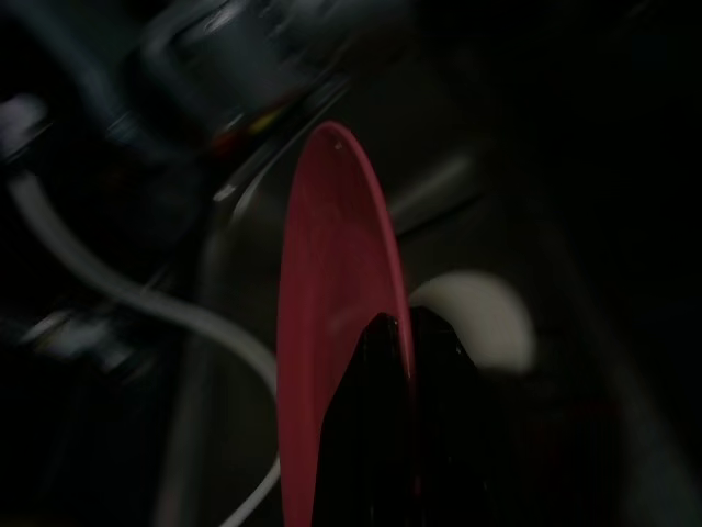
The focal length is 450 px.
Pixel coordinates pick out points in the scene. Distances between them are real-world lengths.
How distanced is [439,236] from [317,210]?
317mm

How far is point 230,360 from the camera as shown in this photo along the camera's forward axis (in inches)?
17.01

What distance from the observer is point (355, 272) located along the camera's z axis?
0.548ft

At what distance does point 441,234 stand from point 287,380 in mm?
305

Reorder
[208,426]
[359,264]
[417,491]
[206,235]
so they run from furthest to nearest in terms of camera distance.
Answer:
[206,235]
[208,426]
[359,264]
[417,491]

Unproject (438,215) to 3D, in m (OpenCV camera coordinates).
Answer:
(0.092, -0.052, 0.498)

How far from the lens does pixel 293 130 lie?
51.0cm

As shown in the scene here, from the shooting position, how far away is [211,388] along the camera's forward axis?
410mm

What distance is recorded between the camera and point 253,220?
530 mm

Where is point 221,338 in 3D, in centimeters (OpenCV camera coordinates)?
(-13.0, 7.4, 43.6)

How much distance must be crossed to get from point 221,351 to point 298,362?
240mm

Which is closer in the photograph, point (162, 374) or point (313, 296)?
point (313, 296)

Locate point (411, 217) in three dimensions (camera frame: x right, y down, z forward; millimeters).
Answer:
(66, -52, 520)

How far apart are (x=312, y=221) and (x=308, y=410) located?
0.285 ft

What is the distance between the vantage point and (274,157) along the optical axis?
529 mm

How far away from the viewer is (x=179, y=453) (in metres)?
0.373

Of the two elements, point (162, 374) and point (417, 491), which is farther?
point (162, 374)

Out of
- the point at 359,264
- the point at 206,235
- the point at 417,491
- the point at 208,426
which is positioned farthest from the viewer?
the point at 206,235

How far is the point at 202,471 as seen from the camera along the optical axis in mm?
372

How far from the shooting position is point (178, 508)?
35.1cm

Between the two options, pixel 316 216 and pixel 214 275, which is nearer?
pixel 316 216

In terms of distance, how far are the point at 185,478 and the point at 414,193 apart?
0.366m

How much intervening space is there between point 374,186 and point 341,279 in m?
0.065
